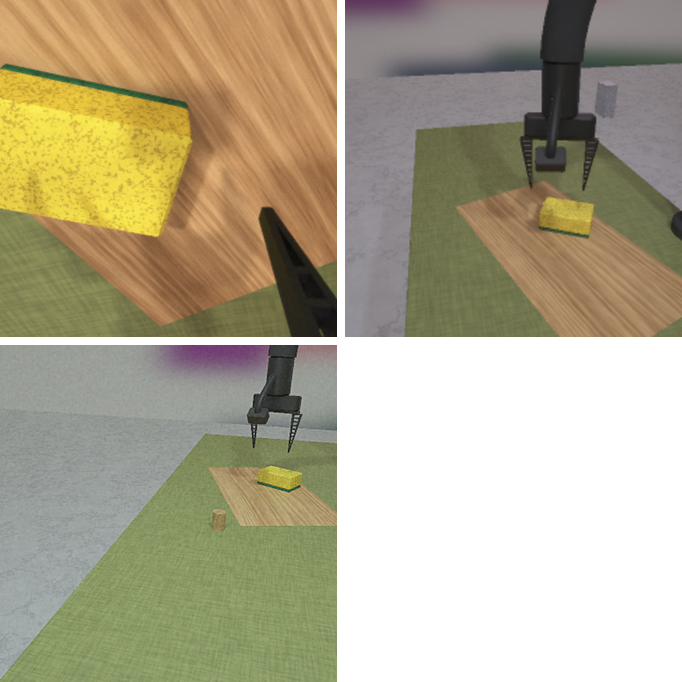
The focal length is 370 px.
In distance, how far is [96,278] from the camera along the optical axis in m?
0.253

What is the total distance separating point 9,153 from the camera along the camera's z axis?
0.151m

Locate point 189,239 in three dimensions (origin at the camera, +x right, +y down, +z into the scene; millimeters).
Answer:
(13, 44, 232)

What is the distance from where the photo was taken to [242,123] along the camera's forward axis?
7.34 inches

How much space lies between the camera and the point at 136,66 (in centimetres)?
16.9

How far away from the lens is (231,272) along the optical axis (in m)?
0.250

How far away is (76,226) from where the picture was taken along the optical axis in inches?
8.86

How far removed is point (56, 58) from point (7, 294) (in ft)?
0.608

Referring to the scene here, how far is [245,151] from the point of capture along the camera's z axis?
0.642ft

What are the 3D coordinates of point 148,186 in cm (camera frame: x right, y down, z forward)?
(-0.9, 0.8, 16.2)

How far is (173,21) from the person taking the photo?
158 millimetres

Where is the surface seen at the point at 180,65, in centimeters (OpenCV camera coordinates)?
(0.5, -4.7, 16.9)

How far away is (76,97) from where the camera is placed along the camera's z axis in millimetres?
155
